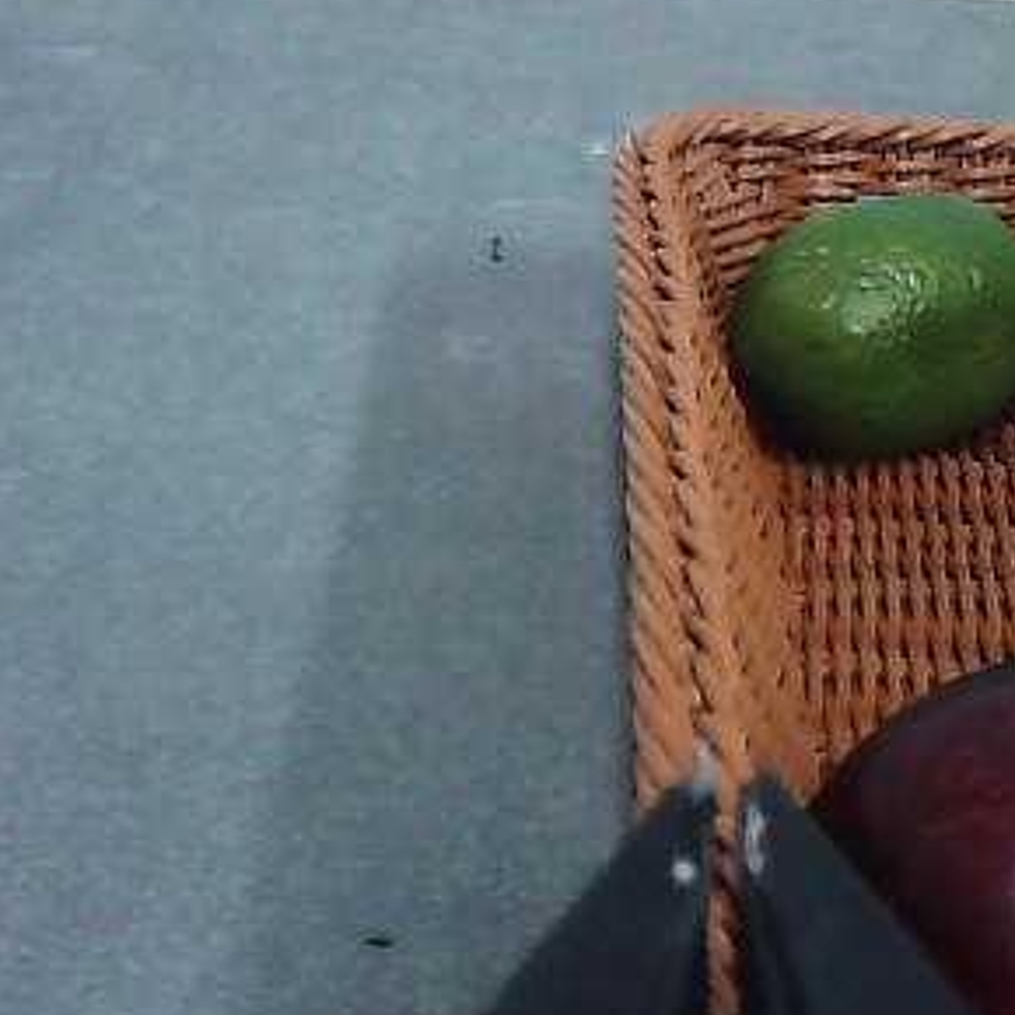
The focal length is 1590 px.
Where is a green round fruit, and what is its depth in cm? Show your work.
Position in the image: (890, 316)
Edge pixels: (868, 197), (910, 449)
Size in pixels = √((910 − 868)² + (449 − 197)²) = 255 px
Physical size ≈ 5.6 cm
Depth = focal length × physical size ÷ size in pixels = 1590 × 5.6 ÷ 255 = 34.9 cm
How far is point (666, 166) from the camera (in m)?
0.37
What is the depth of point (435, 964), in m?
0.25
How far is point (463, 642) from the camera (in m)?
0.32
